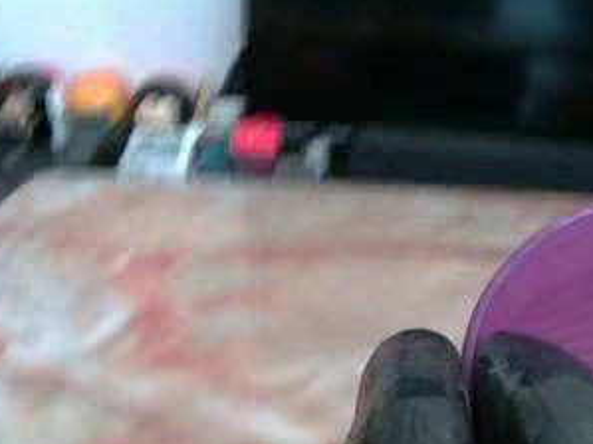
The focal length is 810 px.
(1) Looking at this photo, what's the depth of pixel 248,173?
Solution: roughly 111.2 centimetres
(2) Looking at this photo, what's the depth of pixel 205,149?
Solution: roughly 112.4 centimetres
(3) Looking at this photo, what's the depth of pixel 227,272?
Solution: roughly 49.8 centimetres
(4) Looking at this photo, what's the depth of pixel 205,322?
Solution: roughly 43.6 centimetres
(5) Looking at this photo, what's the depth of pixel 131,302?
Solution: roughly 45.5 centimetres
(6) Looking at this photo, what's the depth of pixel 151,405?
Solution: roughly 35.8 centimetres
